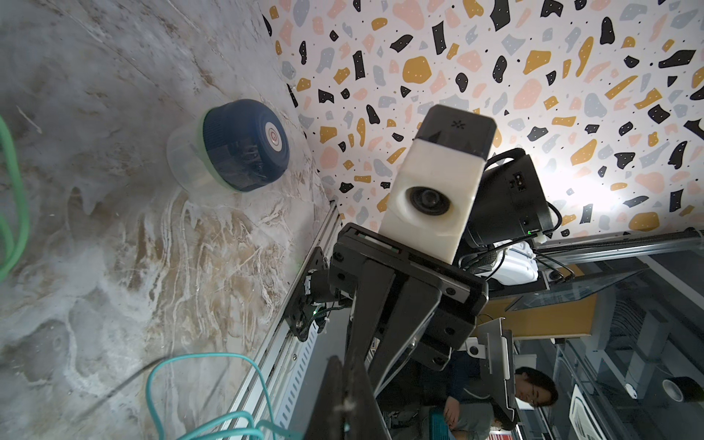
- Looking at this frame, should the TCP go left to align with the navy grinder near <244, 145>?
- Yes
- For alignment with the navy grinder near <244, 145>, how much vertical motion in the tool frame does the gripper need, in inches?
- Up 1.8 inches
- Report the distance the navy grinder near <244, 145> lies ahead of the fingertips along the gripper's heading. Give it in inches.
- Roughly 7.3 inches
